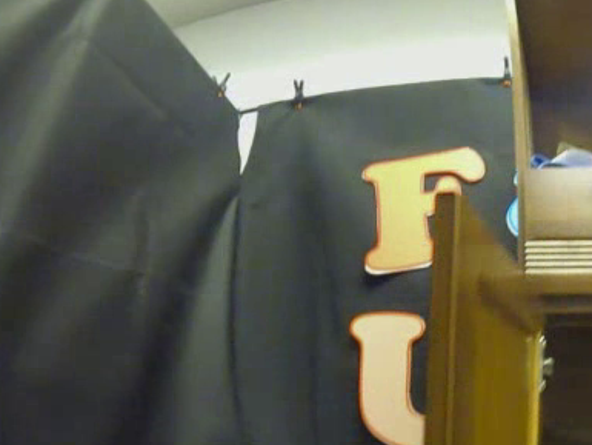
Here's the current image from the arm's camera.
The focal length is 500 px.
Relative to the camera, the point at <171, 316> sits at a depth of 97.6cm.
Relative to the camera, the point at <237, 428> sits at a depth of 100.3cm.
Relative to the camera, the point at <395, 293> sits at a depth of 105.2cm.
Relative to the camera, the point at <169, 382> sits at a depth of 91.9cm.
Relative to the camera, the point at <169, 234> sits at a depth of 101.4cm.
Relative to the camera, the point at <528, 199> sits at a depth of 46.1cm.
